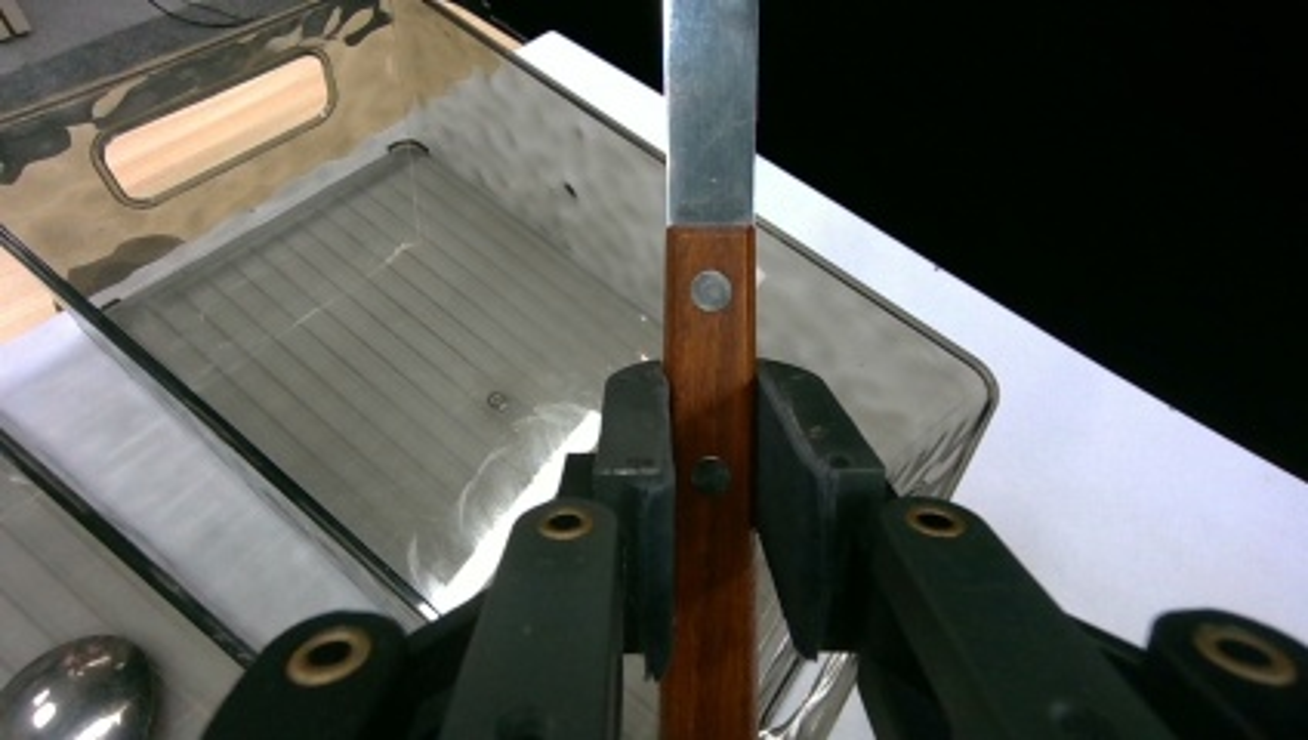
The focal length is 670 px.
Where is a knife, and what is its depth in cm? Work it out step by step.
Location: (723, 186)
Opposite edges: (664, 370), (754, 370)
Span in the image = 754 - 664 = 90 px
Actual span ≈ 1.2 cm
Depth = focal length × actual span / span in the image = 670 × 1.2 / 90 = 8.9 cm
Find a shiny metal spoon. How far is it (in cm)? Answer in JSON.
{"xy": [78, 695], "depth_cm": 17.2}
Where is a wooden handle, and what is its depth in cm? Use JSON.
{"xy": [704, 704], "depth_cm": 9.0}
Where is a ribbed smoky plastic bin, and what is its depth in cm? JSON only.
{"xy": [334, 223], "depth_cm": 27.8}
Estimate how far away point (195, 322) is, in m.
0.242
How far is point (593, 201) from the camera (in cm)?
26.3
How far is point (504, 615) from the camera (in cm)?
5.5
